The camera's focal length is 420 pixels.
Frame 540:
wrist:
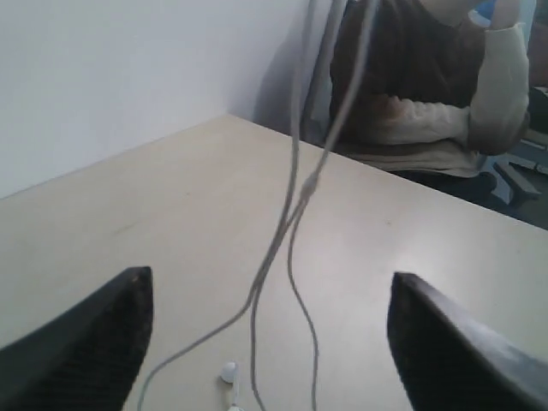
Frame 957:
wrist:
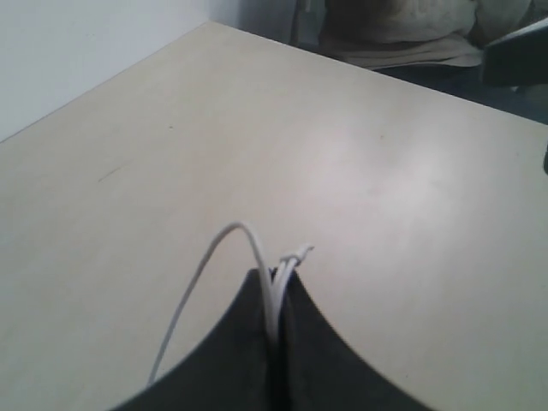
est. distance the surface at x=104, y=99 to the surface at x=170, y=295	351 millimetres
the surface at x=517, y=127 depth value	685 millimetres
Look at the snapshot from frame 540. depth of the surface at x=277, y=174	713 millimetres
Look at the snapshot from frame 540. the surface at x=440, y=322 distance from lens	90 millimetres
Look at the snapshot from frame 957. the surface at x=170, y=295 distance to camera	394 millimetres
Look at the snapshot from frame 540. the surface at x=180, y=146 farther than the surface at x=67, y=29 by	236 millimetres
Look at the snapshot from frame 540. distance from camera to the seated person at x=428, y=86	1006 millimetres
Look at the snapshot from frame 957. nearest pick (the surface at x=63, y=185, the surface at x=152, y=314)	the surface at x=152, y=314
